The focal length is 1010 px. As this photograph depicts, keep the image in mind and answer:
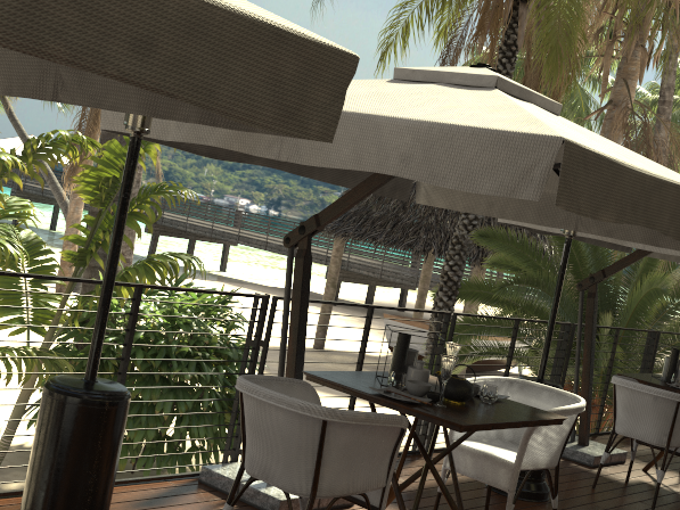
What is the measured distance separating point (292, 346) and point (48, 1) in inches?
146

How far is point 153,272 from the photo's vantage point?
34.1 feet

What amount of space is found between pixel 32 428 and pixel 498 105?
10.9 meters

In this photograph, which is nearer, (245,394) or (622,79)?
(245,394)

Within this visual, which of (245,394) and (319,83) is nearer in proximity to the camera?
(319,83)

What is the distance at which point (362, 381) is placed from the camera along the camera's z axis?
4.75m

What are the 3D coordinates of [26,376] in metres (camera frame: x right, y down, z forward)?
(-2.79, 1.09, 9.27)

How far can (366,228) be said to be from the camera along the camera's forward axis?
934 inches

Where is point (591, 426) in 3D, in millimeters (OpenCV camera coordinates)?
(3550, 2420, 14021)

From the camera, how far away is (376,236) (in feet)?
77.0

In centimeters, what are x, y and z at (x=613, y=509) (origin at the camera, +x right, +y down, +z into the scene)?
(173, 162, 630)

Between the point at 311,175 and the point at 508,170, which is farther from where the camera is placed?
the point at 311,175

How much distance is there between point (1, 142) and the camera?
57990 mm

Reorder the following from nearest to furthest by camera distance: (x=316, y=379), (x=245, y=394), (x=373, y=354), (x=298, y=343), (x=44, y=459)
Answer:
(x=44, y=459)
(x=245, y=394)
(x=316, y=379)
(x=298, y=343)
(x=373, y=354)

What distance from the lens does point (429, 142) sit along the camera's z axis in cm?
340

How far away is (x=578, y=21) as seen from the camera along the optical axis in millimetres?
11860

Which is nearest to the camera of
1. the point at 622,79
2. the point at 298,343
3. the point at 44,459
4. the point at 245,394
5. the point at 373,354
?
the point at 44,459

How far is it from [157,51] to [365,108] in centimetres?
189

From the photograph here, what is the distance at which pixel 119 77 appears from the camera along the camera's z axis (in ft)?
6.10

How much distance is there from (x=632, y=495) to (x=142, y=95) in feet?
16.9

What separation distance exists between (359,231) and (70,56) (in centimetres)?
2217

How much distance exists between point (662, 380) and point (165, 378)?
5.59 m

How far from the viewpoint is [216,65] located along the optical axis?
79.5 inches
